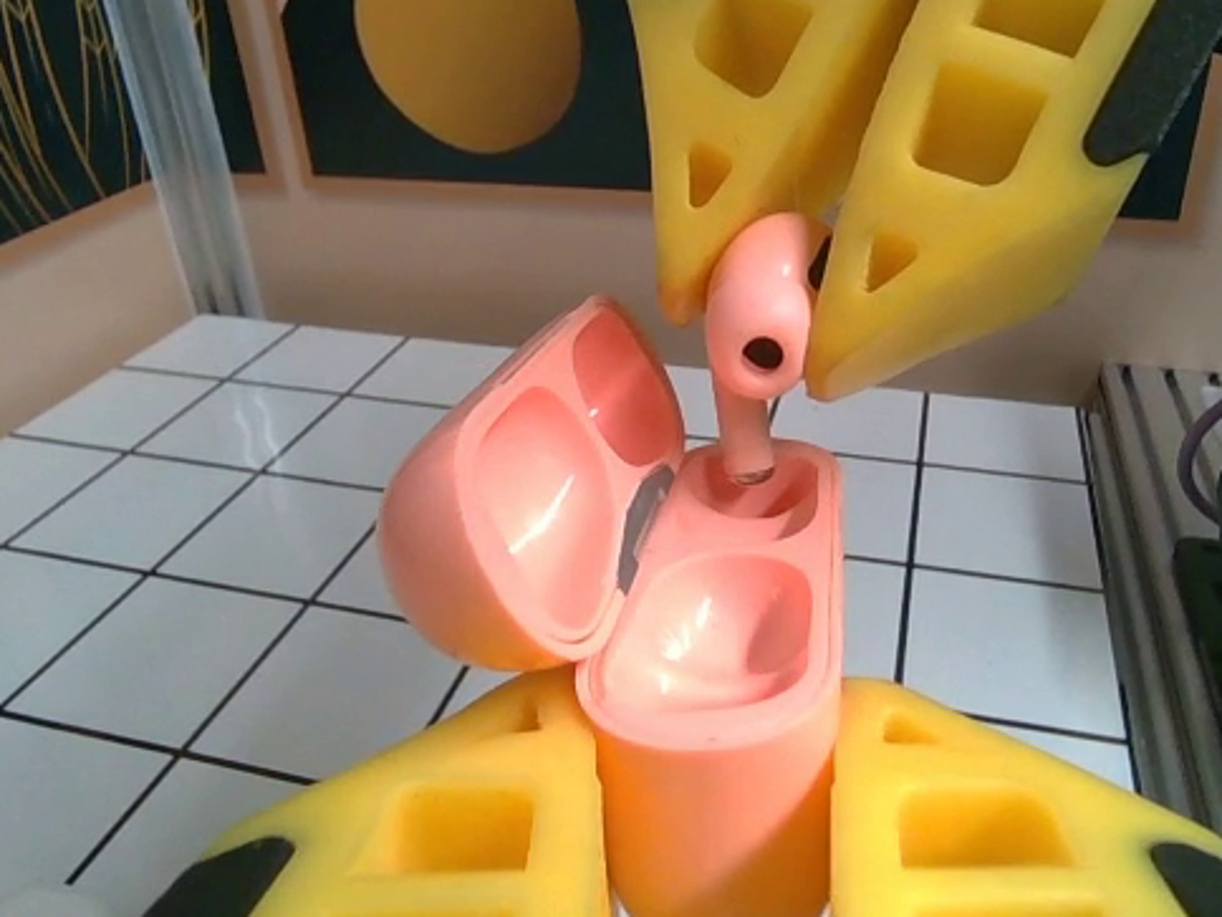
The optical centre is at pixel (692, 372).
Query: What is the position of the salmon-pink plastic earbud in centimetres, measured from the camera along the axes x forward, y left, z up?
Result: (10.0, -0.7, 0.8)
